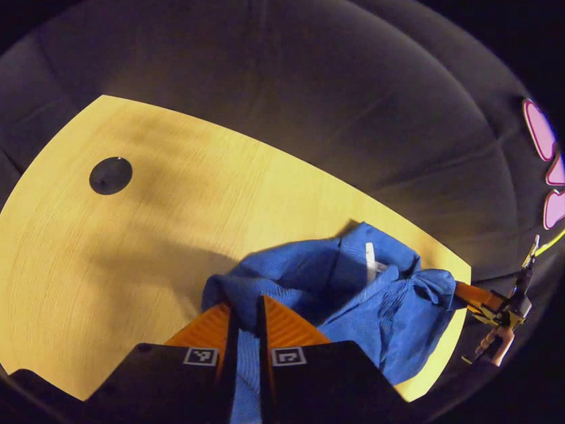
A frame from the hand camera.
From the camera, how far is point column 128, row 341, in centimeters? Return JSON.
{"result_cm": 14.8}
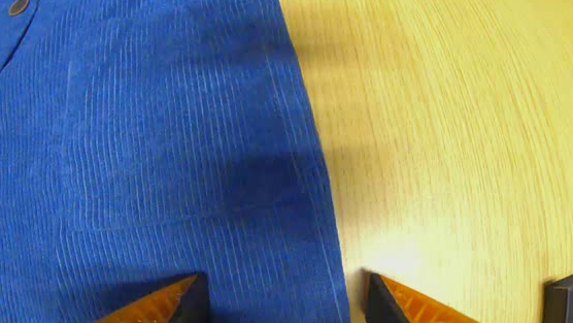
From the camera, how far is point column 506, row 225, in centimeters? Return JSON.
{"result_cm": 14.1}
